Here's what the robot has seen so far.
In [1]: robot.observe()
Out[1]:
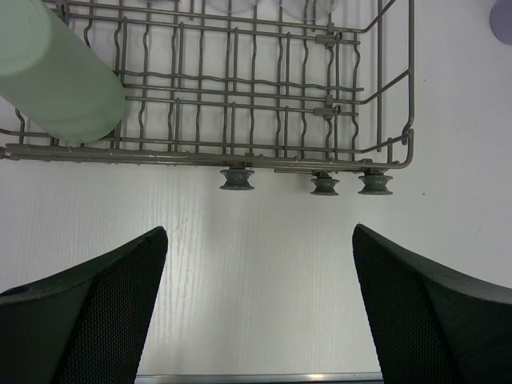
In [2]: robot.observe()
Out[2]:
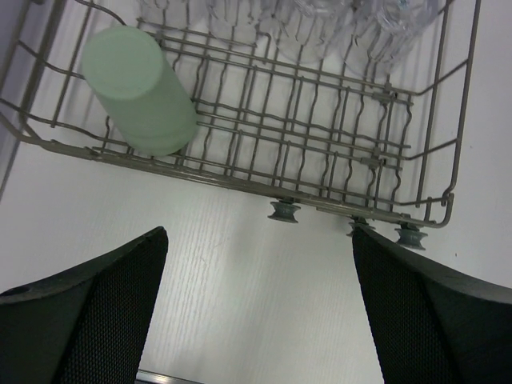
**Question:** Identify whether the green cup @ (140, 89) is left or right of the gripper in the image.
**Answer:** left

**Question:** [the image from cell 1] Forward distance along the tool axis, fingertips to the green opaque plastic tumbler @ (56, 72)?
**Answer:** ~11.2 centimeters

